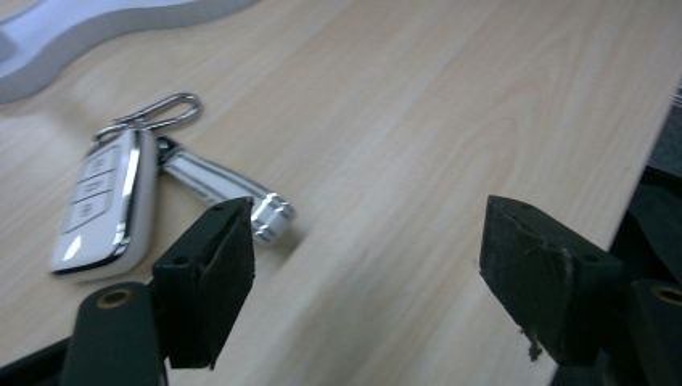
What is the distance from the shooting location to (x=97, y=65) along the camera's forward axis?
0.216 metres

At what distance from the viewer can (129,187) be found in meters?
0.145

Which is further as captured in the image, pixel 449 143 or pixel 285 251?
pixel 449 143

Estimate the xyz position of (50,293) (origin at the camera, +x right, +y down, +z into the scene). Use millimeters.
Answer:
(-124, 43, 147)

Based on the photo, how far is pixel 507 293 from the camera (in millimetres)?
86

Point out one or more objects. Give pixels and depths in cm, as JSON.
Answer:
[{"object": "silver carabiner clip", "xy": [155, 110], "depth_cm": 19.4}, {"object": "short chrome bar", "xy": [225, 188], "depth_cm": 14.6}, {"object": "key fob", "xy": [100, 200], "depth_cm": 14.5}]

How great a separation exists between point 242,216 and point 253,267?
0.017 m

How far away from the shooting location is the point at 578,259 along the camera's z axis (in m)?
0.065

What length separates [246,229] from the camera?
95 mm

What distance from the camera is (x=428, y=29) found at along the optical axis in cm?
21.8

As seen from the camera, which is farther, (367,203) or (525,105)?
(525,105)

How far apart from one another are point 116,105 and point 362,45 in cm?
14.8

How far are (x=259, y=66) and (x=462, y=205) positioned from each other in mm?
141

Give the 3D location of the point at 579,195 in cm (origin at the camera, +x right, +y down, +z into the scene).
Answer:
(10.9, 0.1, 15.8)

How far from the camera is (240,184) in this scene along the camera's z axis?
0.477ft

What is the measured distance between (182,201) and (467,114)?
0.493 feet

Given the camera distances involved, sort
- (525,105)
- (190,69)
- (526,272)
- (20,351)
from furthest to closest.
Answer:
(190,69), (525,105), (20,351), (526,272)

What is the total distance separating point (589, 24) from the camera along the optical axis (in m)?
0.213
